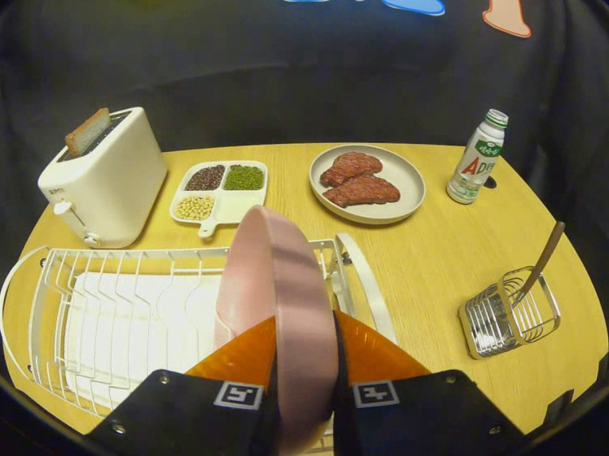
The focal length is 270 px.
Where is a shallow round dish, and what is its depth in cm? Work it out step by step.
Position in the image: (400, 172)
Opposite edges: (310, 184), (424, 184)
Size in the image = 424 - 310 = 114 px
Real size ≈ 20.5 cm
Depth = focal length * real size / size in the image = 270 * 20.5 / 114 = 48.6 cm
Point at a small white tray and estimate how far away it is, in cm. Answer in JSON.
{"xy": [234, 201], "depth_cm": 41.8}
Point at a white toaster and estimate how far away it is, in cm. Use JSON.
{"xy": [99, 186], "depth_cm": 26.3}
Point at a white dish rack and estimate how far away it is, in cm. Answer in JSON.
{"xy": [121, 308], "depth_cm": 26.0}
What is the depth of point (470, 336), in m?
0.231
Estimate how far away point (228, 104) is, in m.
0.532
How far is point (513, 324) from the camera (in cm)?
19.0
